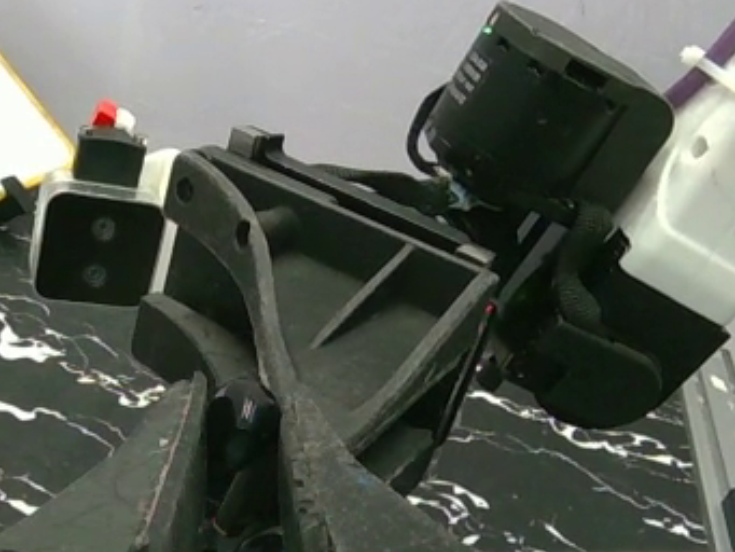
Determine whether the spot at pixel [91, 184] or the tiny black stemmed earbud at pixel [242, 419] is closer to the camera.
The tiny black stemmed earbud at pixel [242, 419] is nearer the lens.

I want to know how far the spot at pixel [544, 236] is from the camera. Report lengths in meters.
Depth: 0.321 m.

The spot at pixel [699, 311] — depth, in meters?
It's about 0.319 m away.

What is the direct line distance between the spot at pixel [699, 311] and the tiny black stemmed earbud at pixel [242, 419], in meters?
I'd say 0.231 m.

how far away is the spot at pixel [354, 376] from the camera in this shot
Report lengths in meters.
I'd estimate 0.187 m.

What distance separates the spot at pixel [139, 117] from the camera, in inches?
Roughly 28.1 in from the viewpoint.

